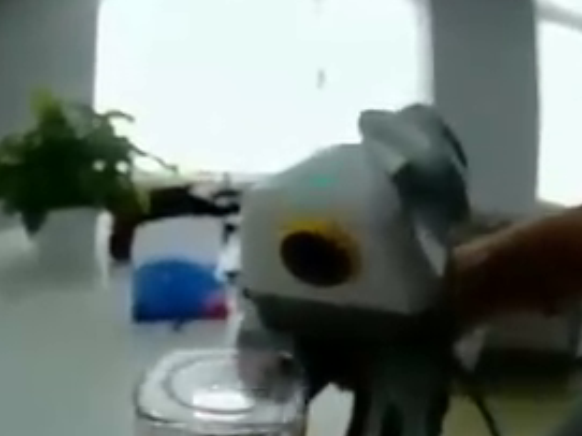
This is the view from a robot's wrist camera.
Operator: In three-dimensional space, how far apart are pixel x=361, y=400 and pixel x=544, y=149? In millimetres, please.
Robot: Roughly 2458 mm in a straight line.
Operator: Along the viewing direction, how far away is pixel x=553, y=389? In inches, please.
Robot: Around 76.9 in.
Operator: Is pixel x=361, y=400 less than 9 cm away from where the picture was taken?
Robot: no
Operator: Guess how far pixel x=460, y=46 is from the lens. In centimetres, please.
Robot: Approximately 212.4 cm.
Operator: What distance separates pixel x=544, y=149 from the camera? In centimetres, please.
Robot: Around 216.2 cm.
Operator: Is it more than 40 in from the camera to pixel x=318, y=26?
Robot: yes
